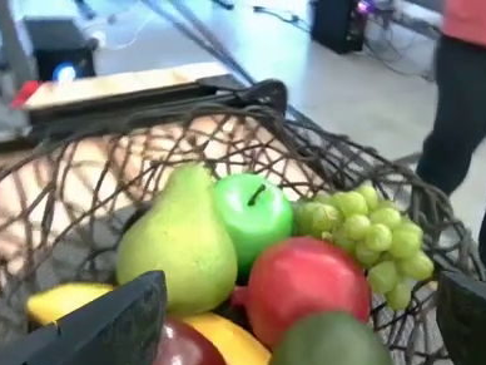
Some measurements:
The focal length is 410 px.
In this view, is the yellow banana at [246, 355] located to the right of the fingertips?
A. No
B. Yes
A
is the robot hand on the right or left of the pear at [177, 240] in this shot?
A. left
B. right
B
Which vertical direction in the frame gets the pear over to the yellow banana?
A. down
B. up
A
